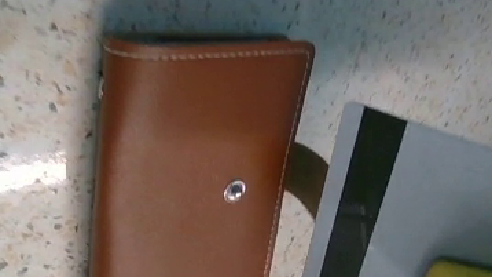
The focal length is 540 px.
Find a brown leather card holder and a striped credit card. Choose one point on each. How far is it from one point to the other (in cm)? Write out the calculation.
Brown leather card holder: pixel (199, 115), depth ≈ 16.2 cm
Striped credit card: pixel (414, 195), depth ≈ 15.6 cm
Gap in the image plane ≈ 6.7 cm
Depth gap = 16.2 - 15.6 = 0.6 cm
Distance = √(gap in the image plane² + depth gap²) = √(6.7² + 0.6²) = 6.7 cm
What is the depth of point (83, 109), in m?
0.16
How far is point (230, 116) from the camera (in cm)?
17.0
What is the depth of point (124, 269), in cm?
16.9
